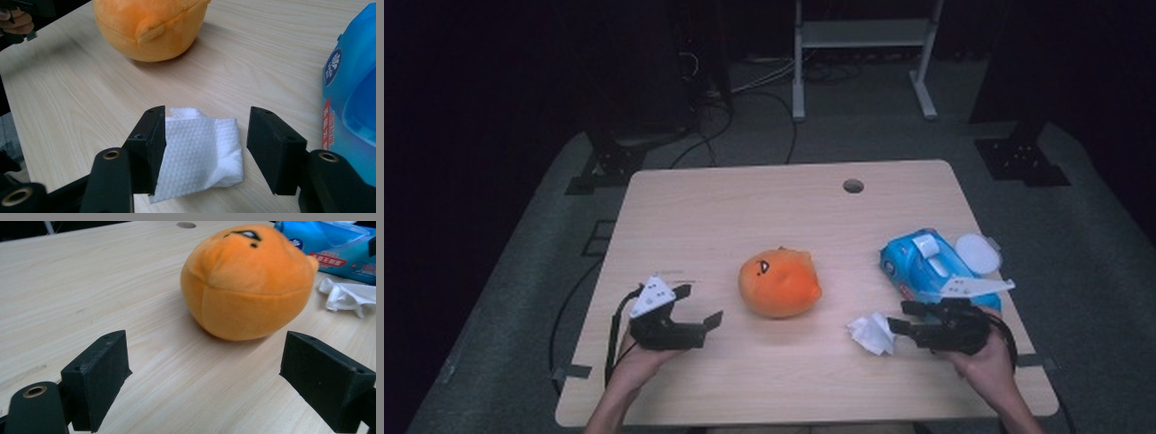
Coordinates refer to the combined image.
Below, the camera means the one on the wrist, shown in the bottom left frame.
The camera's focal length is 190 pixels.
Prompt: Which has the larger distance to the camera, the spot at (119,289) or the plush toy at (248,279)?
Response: The spot at (119,289).

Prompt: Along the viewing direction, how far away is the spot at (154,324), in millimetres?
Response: 228 millimetres.

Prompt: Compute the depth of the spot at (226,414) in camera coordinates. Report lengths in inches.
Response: 6.3 inches.

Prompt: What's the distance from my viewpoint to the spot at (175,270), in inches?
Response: 12.6 inches.

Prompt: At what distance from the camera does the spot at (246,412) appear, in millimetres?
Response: 164 millimetres.

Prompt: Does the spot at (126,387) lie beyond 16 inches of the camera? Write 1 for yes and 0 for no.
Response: 0

